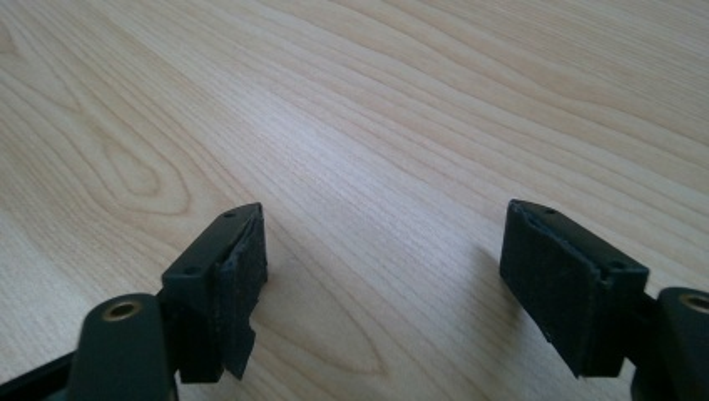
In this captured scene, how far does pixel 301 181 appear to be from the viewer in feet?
0.40

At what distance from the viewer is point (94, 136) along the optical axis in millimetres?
133

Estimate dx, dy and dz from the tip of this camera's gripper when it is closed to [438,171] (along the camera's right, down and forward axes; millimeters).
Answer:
(20, -16, 11)

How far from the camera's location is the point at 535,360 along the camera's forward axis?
0.312 feet

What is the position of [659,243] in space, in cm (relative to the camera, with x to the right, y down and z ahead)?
(9.3, 1.3, 10.9)

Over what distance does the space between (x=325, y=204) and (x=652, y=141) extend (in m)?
0.12

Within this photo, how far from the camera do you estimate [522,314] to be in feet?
0.33

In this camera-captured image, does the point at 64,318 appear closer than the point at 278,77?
Yes

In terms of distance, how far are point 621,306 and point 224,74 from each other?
0.15 metres

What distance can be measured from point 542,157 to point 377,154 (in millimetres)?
57

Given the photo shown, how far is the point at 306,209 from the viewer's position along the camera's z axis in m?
0.12

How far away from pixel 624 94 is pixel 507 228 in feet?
0.32

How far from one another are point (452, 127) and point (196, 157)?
9.2cm

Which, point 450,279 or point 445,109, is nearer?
point 450,279

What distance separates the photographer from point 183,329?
0.06m

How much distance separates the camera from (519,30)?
0.525 ft

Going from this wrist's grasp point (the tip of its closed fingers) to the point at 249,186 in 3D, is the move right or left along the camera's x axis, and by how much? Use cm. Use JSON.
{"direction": "left", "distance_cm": 4.3}

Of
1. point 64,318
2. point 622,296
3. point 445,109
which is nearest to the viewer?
point 622,296

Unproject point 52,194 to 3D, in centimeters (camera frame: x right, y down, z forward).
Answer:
(-10.1, -0.2, 12.1)

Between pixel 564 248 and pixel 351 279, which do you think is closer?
pixel 564 248

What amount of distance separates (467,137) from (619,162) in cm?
5.2

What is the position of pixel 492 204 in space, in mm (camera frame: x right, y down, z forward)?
(45, 1, 117)

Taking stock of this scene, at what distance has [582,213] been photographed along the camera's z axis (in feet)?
0.38

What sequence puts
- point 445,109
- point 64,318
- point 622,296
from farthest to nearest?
point 445,109 > point 64,318 > point 622,296

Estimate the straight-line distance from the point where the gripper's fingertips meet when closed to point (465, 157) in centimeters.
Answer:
3.9

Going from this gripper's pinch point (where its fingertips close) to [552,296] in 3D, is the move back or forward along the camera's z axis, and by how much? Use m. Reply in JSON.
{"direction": "back", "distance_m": 0.040}

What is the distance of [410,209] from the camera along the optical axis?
0.382 ft
